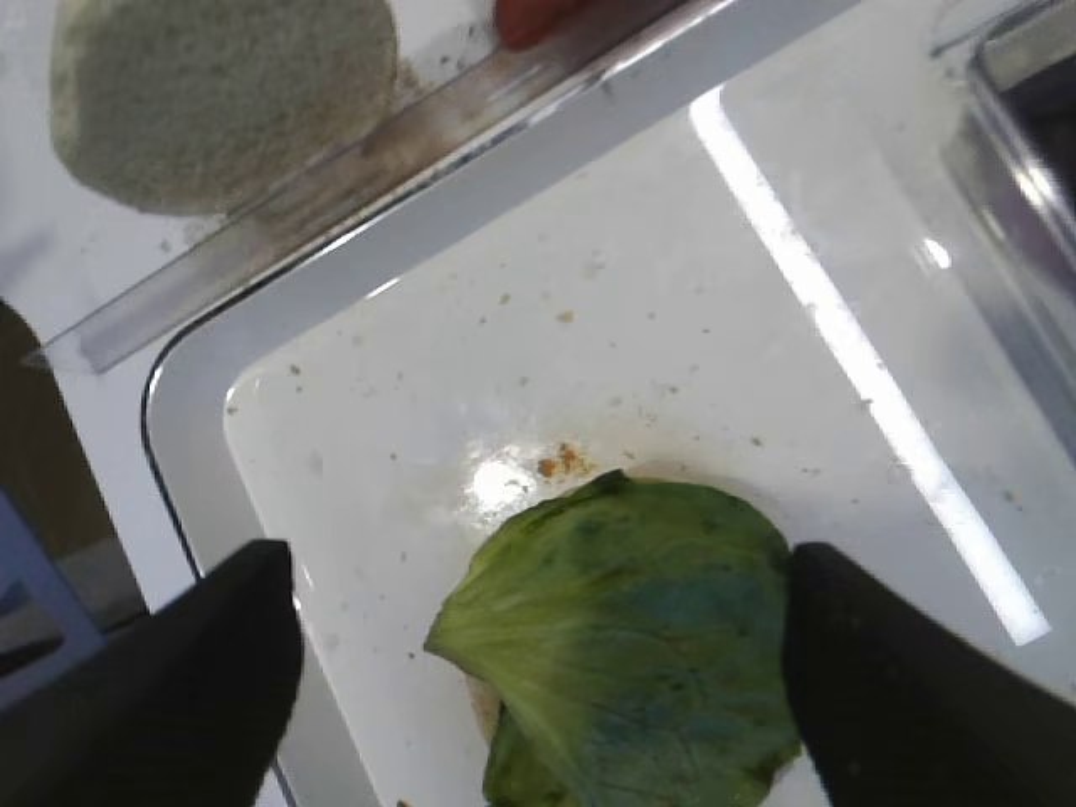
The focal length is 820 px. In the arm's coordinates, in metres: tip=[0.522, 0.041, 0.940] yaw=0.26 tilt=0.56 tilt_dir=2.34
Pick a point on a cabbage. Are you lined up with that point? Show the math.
Cabbage: pixel (617, 612)
Where the gripper would land: (642, 546)
Gap right in the image ≈ -0.005 m
Gap up in the image ≈ -0.015 m
Image right, in the arm's axes = (cos(yaw), sin(yaw)) = (cos(0.26), sin(0.26)) = (0.966, 0.257)
Image up, in the arm's axes = (-sin(yaw), cos(yaw)) = (-0.257, 0.966)
Move = gap right × image right + gap up × image up = -0.005 × (0.966, 0.257) + (-0.015) × (-0.257, 0.966) = (-0.001, -0.016) m
Goal = tip + move = (0.522, 0.041) + (-0.001, -0.016) = (0.521, 0.025) m
Distance to move = √((-0.001)² + (-0.016)²) = 0.016 m
Lined up (within 0.02 m)? 0.016 < 0.02, so yes
